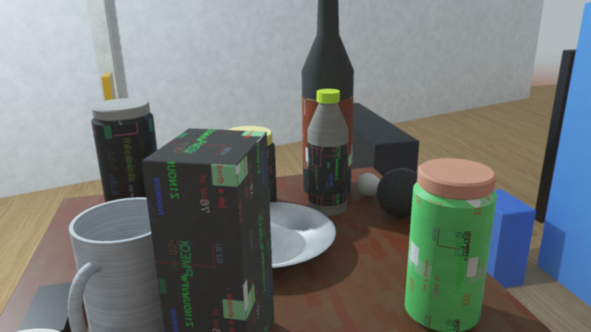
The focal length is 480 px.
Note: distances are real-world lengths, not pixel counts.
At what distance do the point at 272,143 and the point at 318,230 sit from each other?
146mm

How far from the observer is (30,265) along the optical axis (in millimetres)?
564

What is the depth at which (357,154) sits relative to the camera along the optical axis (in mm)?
2080

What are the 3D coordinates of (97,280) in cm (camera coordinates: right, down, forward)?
(-16.2, 9.3, 39.4)

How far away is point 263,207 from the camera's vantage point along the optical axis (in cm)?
39.6

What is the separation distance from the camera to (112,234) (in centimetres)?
46.1

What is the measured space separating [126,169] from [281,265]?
280 millimetres

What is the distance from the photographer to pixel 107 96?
7.145 ft

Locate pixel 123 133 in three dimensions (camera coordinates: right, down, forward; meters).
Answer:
(-0.230, -0.044, 0.643)

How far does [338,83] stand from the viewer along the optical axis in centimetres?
66.9

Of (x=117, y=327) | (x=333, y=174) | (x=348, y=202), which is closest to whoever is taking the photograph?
(x=117, y=327)

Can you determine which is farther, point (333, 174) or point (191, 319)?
point (333, 174)

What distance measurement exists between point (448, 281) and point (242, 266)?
18.7cm

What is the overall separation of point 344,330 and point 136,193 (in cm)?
37.0

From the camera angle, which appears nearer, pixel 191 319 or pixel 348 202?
pixel 191 319

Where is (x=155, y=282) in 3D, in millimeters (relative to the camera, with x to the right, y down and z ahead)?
(-118, 98, 408)

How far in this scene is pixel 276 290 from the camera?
0.509 metres

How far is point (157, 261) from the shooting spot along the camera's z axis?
1.179ft

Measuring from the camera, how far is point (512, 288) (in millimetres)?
1926

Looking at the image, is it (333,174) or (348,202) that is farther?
(348,202)

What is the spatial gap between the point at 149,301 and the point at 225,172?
6.28 inches

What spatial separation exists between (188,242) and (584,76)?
5.958ft

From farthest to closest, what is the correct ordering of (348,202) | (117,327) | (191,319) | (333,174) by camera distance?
1. (348,202)
2. (333,174)
3. (117,327)
4. (191,319)
